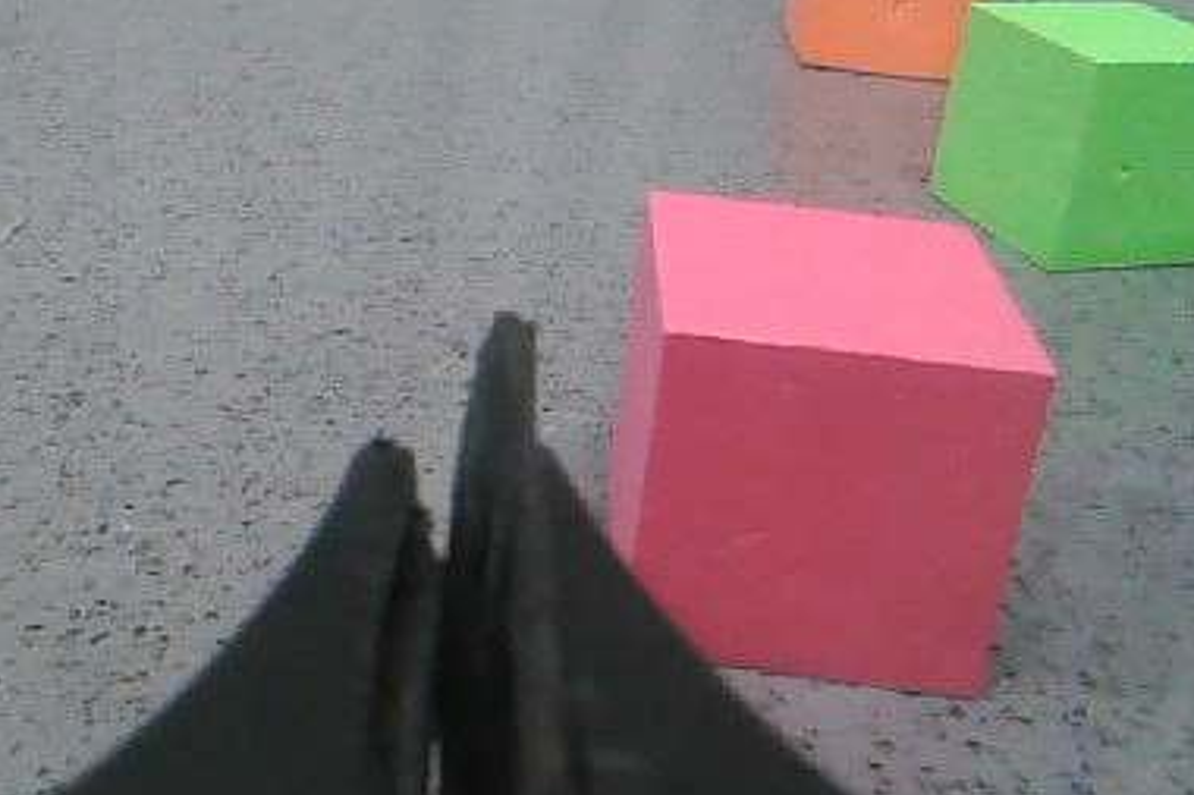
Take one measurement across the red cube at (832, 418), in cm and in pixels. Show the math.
Real size ≈ 8.3 cm
Opposite edges: (795, 674), (863, 214)
Apparent size = √((863 − 795)² + (674 − 214)²) = 465 px
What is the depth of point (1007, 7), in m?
0.456
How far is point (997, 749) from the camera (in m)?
0.244
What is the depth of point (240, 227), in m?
0.409
